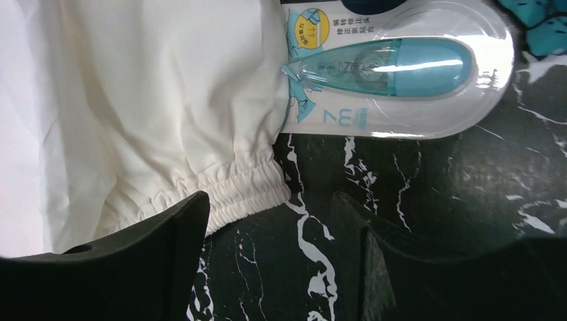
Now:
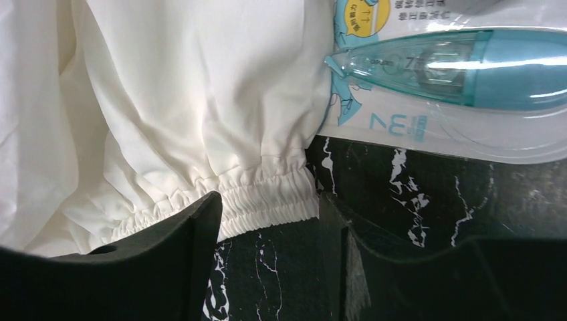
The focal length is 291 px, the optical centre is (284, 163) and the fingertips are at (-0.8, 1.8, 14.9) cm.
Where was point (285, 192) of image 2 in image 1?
[257, 183]
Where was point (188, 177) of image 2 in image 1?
[170, 179]
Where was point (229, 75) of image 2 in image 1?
[202, 84]
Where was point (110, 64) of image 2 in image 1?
[98, 82]
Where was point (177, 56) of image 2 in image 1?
[154, 70]
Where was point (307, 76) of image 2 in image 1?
[268, 82]
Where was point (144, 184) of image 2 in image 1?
[128, 190]
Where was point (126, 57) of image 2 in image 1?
[108, 73]
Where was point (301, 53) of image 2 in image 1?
[262, 63]
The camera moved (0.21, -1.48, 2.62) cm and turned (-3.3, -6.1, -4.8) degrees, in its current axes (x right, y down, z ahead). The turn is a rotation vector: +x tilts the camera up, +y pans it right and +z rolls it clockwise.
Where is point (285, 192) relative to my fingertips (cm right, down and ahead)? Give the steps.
Match in image 1: (257, 183)
Lens distortion: small
Without the rotation = (257, 183) rotated by (3.3, 6.1, 4.8) degrees = (287, 165)
Disparity in y = 165 - 192 = -27 px
Pixels from centre = 165 - 163 = 2 px
Depth = (focal length × move down - pixels from centre × move ahead) / disparity = (291 × (-1.48) - 2 × 2.62) / (-27) = (-430.68 - 5.24) / (-27) = -435.92 / (-27) = 16.1 cm
Right of the camera = (x - centre x) × depth / focal length = (285 - 284) × 16.1 / 291 = 0.1 cm
Down from the camera = (y - centre y) × depth / focal length = (192 - 163) × 16.1 / 291 = 1.6 cm
Offset = (right, down, depth) - fingertips = (0.1, 1.6, 16.1) - (-0.8, 1.8, 14.9) = (0.9, -0.2, 1.2) cm
Between the fingers? maybe
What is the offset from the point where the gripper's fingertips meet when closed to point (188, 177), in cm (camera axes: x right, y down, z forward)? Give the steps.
Match in image 1: (170, 179)
Lens distortion: small
Without the rotation = (170, 179) rotated by (3.3, 6.1, 4.8) degrees = (204, 154)
Disparity in y = 154 - 177 = -23 px
Pixels from centre = 154 - 163 = -9 px
Depth = (focal length × move down - pixels from centre × move ahead) / disparity = (291 × (-1.48) - (-9) × 2.62) / (-23) = (-430.68 - (-23.58)) / (-23) = -407.1 / (-23) = 17.7 cm
Right of the camera = (x - centre x) × depth / focal length = (188 - 284) × 17.7 / 291 = -5.8 cm
Down from the camera = (y - centre y) × depth / focal length = (177 - 163) × 17.7 / 291 = 0.9 cm
Offset = (right, down, depth) - fingertips = (-5.8, 0.9, 17.7) - (-0.8, 1.8, 14.9) = (-5.0, -0.9, 2.8) cm
Between the fingers? no
